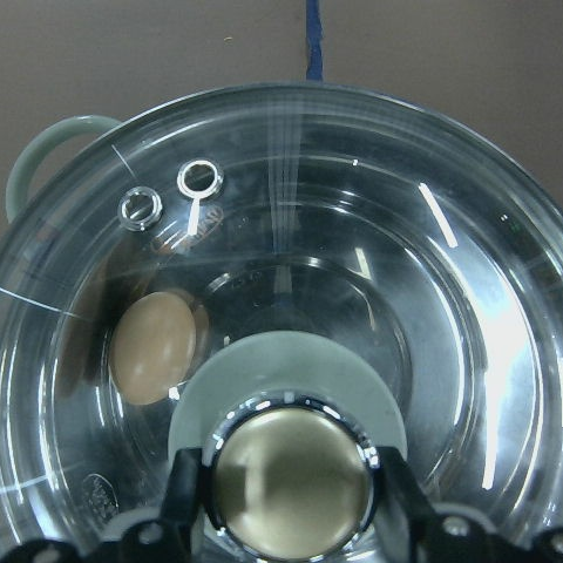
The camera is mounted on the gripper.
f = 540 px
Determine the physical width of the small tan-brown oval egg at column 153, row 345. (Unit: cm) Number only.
4
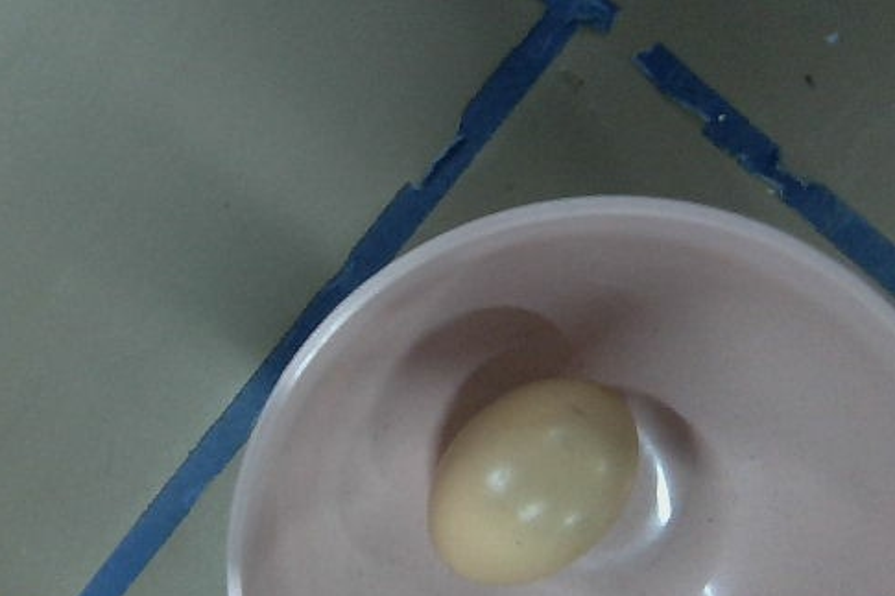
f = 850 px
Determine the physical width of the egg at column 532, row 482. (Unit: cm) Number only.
6
